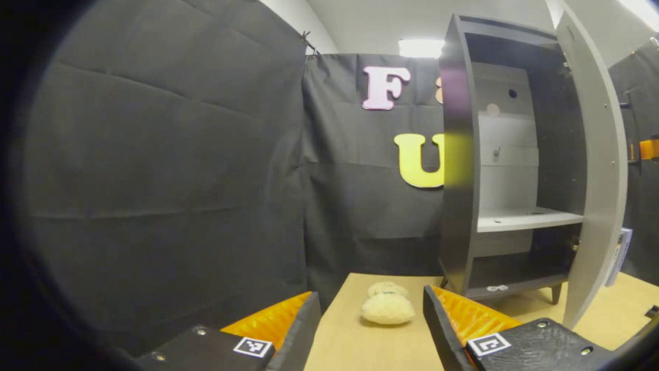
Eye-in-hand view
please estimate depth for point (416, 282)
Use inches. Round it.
About 33 in.
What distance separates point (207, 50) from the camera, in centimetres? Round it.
About 67 cm.
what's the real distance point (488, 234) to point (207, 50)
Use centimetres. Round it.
About 132 cm.
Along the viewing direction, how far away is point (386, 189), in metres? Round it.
About 1.16 m.
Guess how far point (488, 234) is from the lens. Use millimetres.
About 675 mm.
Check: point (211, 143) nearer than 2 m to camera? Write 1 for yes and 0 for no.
1
